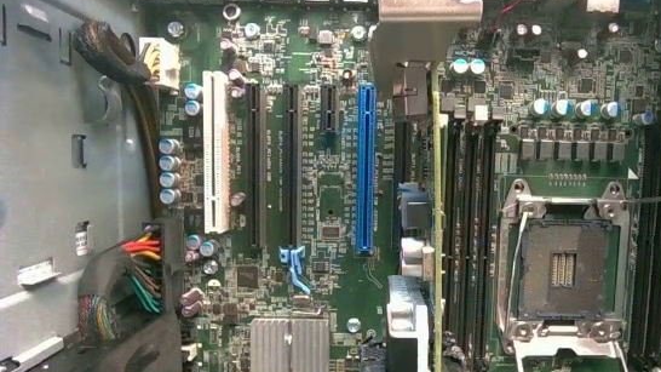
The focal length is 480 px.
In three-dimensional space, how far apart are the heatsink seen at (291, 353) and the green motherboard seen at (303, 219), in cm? It comes to 7.8 cm.
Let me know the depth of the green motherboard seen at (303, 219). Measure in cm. 27.2 cm from the camera.
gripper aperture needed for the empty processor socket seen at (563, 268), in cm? It's about 5.1 cm across.
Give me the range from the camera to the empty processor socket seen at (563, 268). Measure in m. The depth is 0.278 m.
